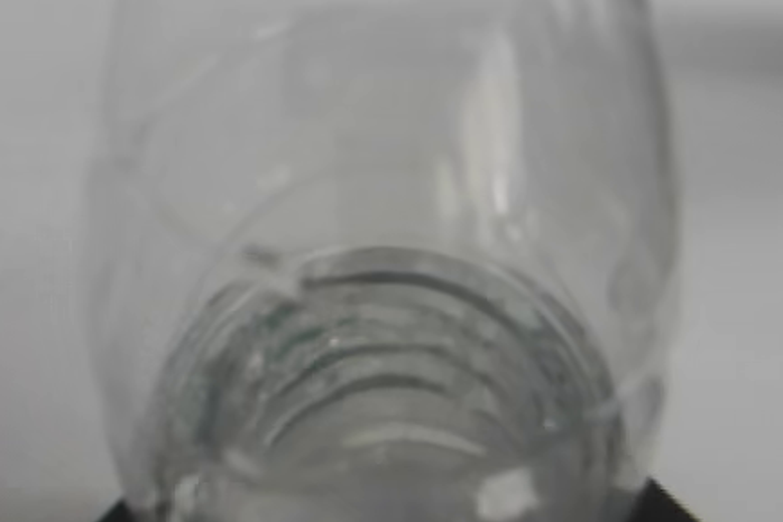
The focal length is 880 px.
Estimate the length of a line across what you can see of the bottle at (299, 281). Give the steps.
Physical span: about 15.6 cm
Endpoints: (89, 281), (673, 281)
Span in pixels = 673 - 89 = 584 px
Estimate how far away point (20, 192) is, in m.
0.266
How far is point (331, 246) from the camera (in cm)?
24.7
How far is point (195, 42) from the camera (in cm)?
33.8
